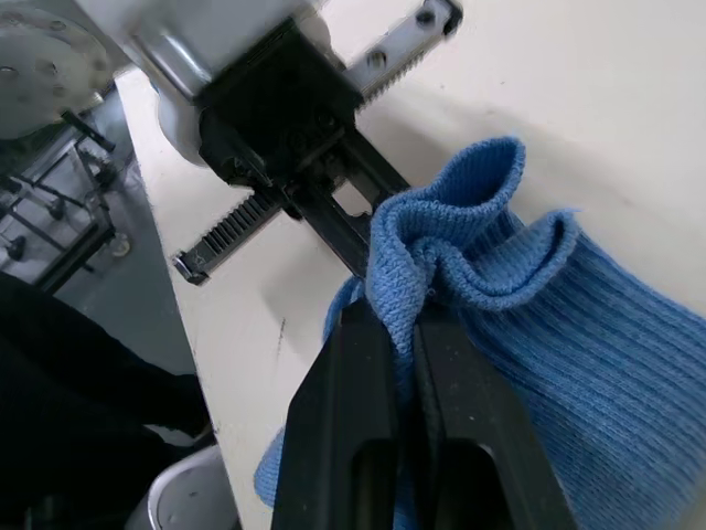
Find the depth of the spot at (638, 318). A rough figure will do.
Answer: Approximately 10 cm
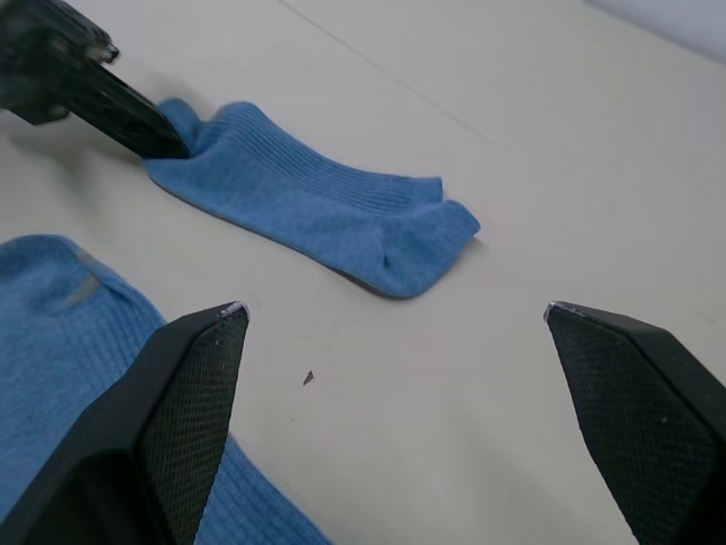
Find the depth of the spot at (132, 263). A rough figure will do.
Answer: Approximately 22 cm
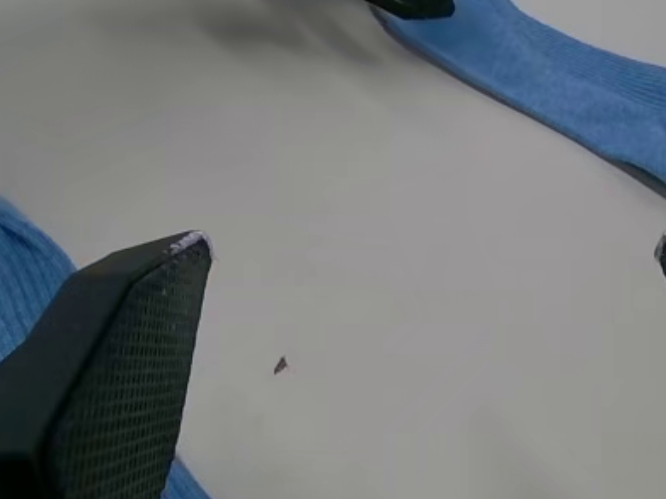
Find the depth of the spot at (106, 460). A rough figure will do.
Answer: Approximately 7 cm
